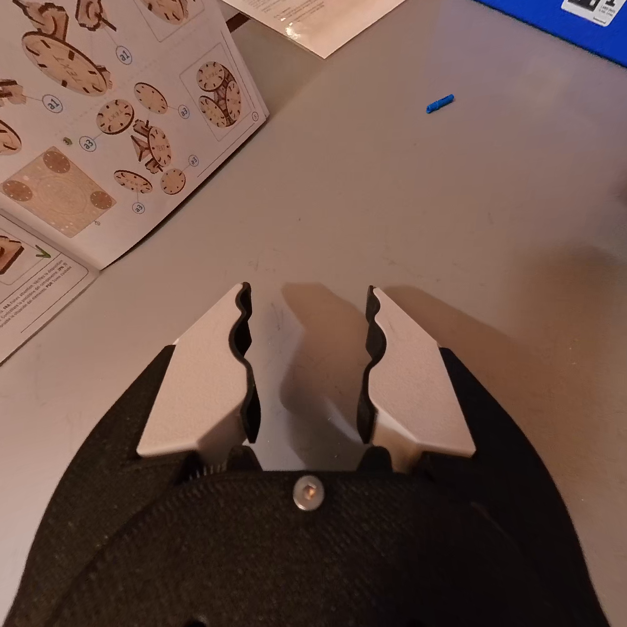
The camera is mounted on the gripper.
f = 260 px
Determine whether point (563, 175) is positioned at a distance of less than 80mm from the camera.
nope
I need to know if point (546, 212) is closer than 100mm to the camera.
nope
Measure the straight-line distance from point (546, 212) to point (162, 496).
249mm
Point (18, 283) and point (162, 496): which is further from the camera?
point (18, 283)
